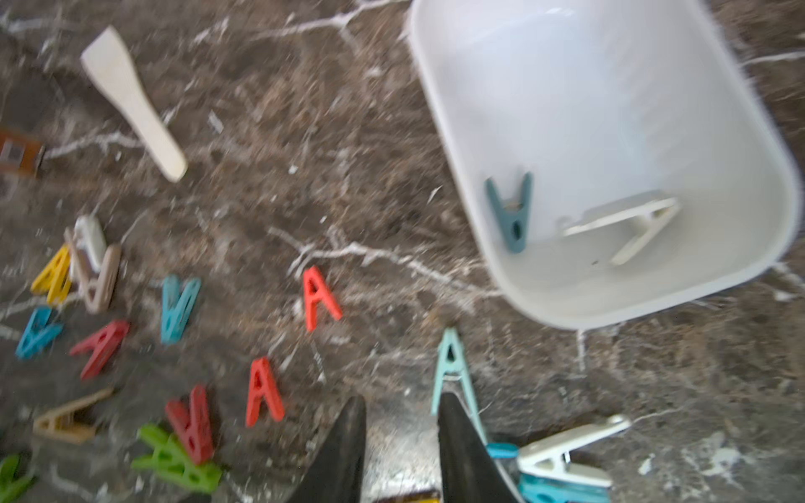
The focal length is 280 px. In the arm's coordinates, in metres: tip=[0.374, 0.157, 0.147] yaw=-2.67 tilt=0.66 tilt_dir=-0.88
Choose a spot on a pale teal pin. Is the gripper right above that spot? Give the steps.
Pale teal pin: pixel (453, 370)
Spot straight below the gripper: (429, 348)
Offset right in the image ≈ 0.018 m
Offset up in the image ≈ -0.013 m
Image right, in the arm's axes = (cos(yaw), sin(yaw)) = (cos(-2.67), sin(-2.67)) = (-0.891, -0.454)
Image up, in the arm's axes = (-sin(yaw), cos(yaw)) = (0.454, -0.891)
Move = offset right × image right + offset up × image up = 0.018 × (-0.891, -0.454) + (-0.013) × (0.454, -0.891) = (-0.022, 0.003) m
Goal = tip + move = (0.374, 0.157) + (-0.022, 0.003) = (0.352, 0.160) m
Distance to move = √((-0.022)² + 0.003²) = 0.022 m
Lined up (within 0.02 m)? 0.022 ≥ 0.02, so no
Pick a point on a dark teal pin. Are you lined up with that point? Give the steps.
Dark teal pin: pixel (510, 213)
Spot straight below the gripper: (429, 348)
Offset right in the image ≈ 0.064 m
Offset up in the image ≈ 0.099 m
Image right, in the arm's axes = (cos(yaw), sin(yaw)) = (cos(-2.67), sin(-2.67)) = (-0.891, -0.454)
Image up, in the arm's axes = (-sin(yaw), cos(yaw)) = (0.454, -0.891)
Move = offset right × image right + offset up × image up = 0.064 × (-0.891, -0.454) + 0.099 × (0.454, -0.891) = (-0.012, -0.117) m
Goal = tip + move = (0.374, 0.157) + (-0.012, -0.117) = (0.362, 0.040) m
Distance to move = √((-0.012)² + (-0.117)²) = 0.118 m
Lined up (within 0.02 m)? 0.118 ≥ 0.02, so no
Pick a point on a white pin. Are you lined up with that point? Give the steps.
White pin: pixel (651, 208)
Spot straight below the gripper: (429, 348)
Offset right in the image ≈ 0.160 m
Offset up in the image ≈ 0.097 m
Image right, in the arm's axes = (cos(yaw), sin(yaw)) = (cos(-2.67), sin(-2.67)) = (-0.891, -0.454)
Image up, in the arm's axes = (-sin(yaw), cos(yaw)) = (0.454, -0.891)
Move = offset right × image right + offset up × image up = 0.160 × (-0.891, -0.454) + 0.097 × (0.454, -0.891) = (-0.099, -0.159) m
Goal = tip + move = (0.374, 0.157) + (-0.099, -0.159) = (0.275, -0.002) m
Distance to move = √((-0.099)² + (-0.159)²) = 0.187 m
Lined up (within 0.02 m)? 0.187 ≥ 0.02, so no
